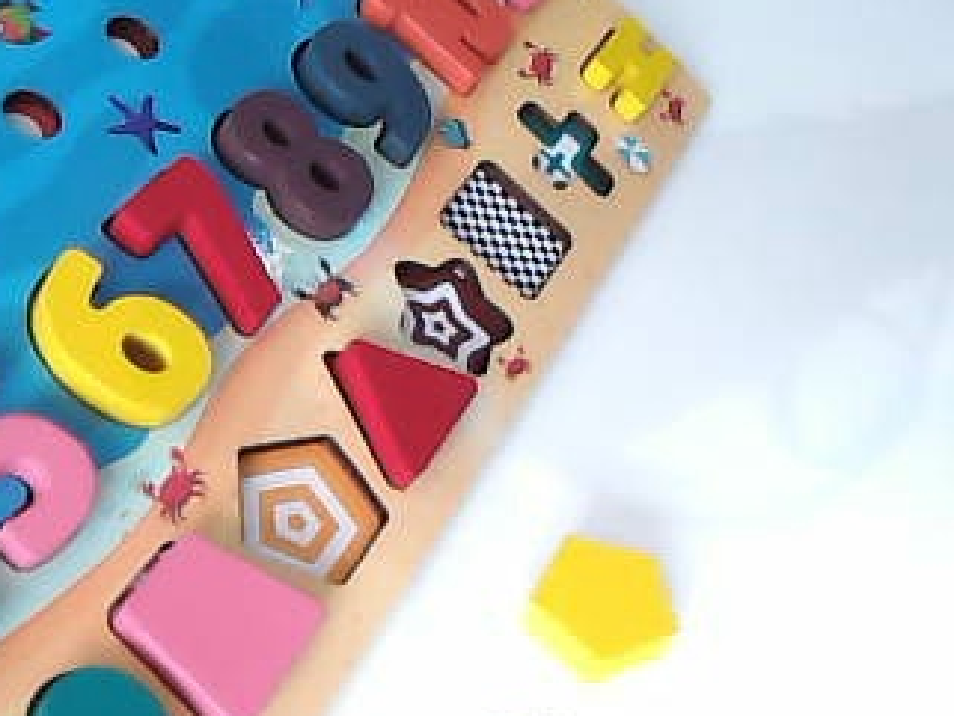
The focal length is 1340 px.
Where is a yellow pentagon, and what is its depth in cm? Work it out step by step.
Pixel: (598, 607)
Opposite edges: (542, 578), (667, 640)
Size in the image = √((667 − 542)² + (640 − 578)²) = 140 px
Real size ≈ 3.3 cm
Distance from the camera = focal length × real size / size in the image = 1340 × 3.3 / 140 = 31.6 cm
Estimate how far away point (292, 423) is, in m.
0.316
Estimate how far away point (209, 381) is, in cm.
30.7
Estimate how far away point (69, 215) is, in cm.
30.4
